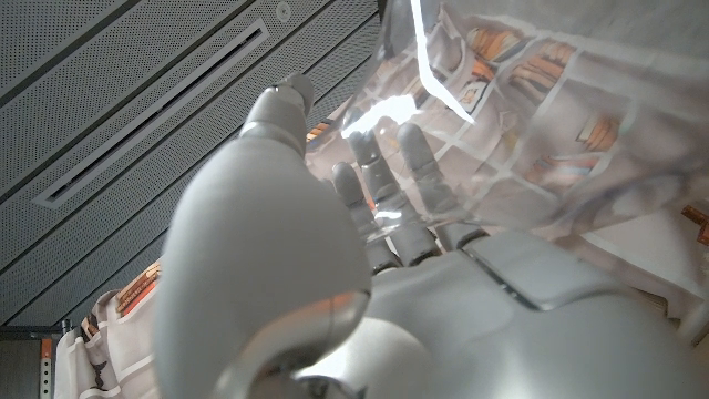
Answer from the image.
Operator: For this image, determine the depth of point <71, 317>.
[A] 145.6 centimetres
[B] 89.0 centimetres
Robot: [A] 145.6 centimetres
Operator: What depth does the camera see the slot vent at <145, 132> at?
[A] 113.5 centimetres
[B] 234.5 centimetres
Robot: [A] 113.5 centimetres
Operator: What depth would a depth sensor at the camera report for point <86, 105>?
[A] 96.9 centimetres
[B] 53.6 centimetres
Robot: [A] 96.9 centimetres
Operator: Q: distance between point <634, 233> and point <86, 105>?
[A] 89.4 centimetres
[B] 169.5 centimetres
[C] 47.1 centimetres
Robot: [B] 169.5 centimetres
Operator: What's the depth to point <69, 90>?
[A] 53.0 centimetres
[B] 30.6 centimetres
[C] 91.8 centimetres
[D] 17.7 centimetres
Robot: [C] 91.8 centimetres
